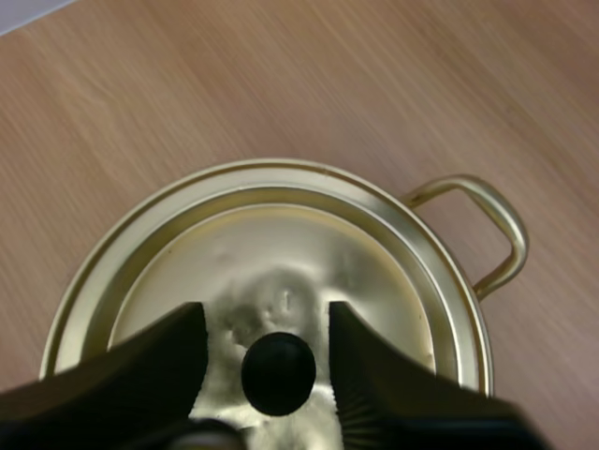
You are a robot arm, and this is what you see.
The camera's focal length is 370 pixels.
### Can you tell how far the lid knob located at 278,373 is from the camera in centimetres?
11.2 centimeters.

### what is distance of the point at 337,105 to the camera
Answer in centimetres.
25.9 centimeters.

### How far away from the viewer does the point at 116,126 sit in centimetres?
24.5 centimeters.

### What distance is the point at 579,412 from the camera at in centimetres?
21.9 centimeters.

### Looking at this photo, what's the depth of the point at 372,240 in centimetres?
16.7 centimeters.

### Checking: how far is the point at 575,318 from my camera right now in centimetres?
23.2 centimeters.

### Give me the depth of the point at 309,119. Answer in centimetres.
25.5 centimeters.

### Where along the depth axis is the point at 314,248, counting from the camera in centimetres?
16.3 centimeters.

